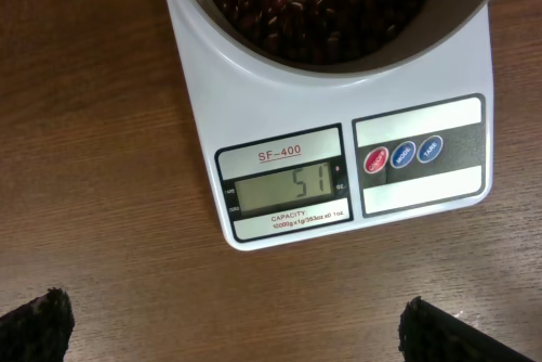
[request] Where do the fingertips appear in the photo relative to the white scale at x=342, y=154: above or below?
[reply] below
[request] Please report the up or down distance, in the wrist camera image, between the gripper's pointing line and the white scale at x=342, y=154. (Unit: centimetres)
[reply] up: 0.7 centimetres
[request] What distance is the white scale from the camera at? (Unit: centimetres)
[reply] 18.8 centimetres
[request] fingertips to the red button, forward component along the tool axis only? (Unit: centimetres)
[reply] 10.7 centimetres
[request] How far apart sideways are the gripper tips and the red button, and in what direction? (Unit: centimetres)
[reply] right: 7.3 centimetres
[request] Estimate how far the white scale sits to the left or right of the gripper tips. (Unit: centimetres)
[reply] right: 5.4 centimetres
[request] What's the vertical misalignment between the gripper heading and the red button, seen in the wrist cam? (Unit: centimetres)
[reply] up: 0.6 centimetres
